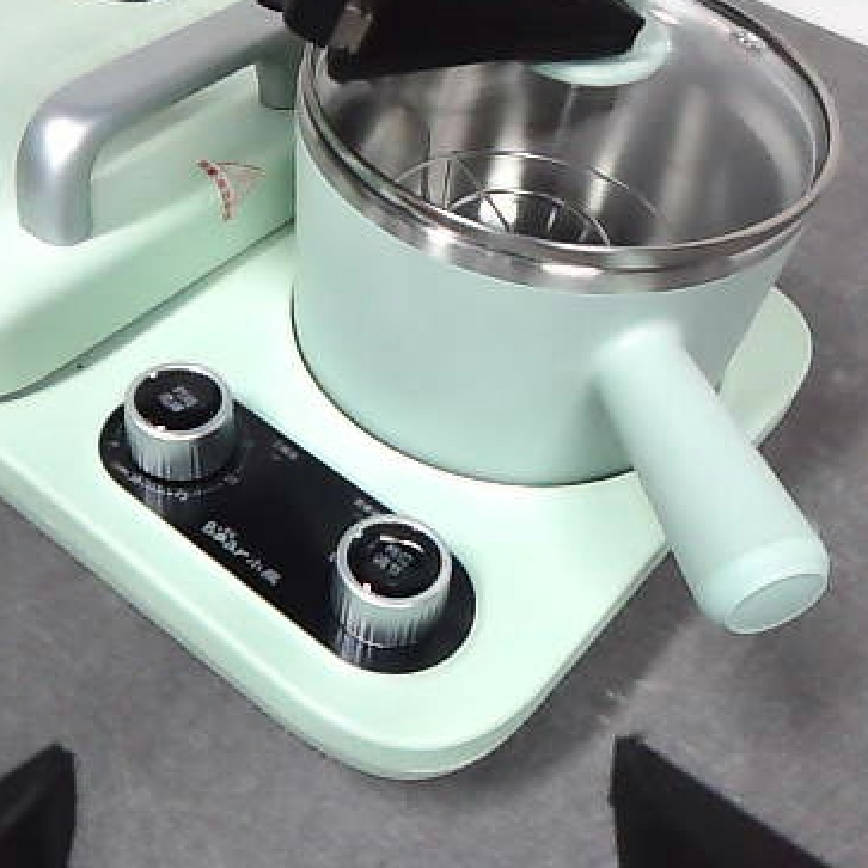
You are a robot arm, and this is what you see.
| object length the pot handle at pixel 749,558 (cm) | 8.6 |
| sensor-to-pot handle at pixel 749,558 distance (cm) | 25.1 |
| the pot handle at pixel 749,558 width estimate (cm) | 2.9 |
